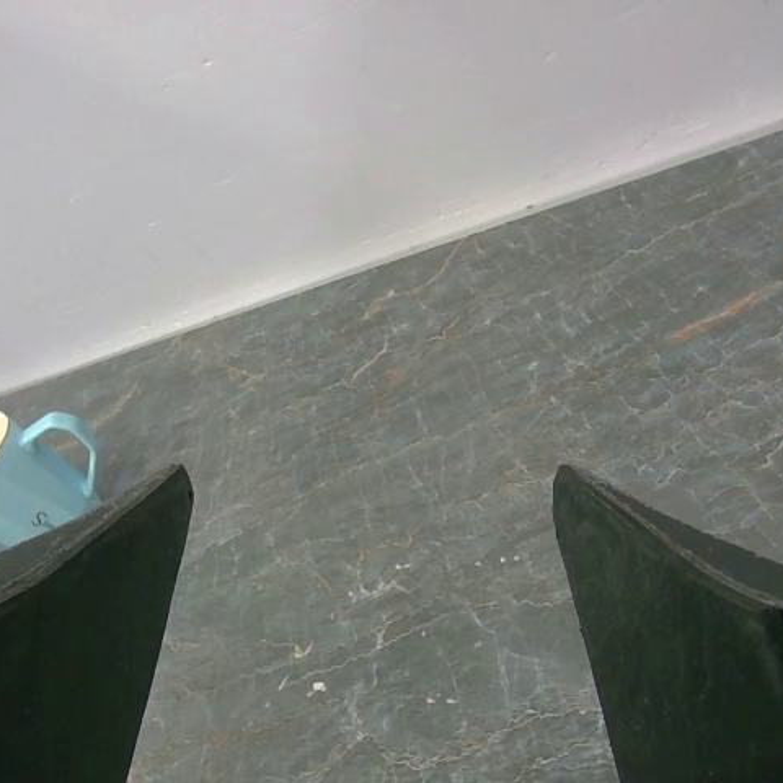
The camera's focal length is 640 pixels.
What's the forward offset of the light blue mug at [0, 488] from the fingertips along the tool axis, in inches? Around 5.8 inches to go.
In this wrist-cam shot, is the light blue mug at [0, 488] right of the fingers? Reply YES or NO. NO
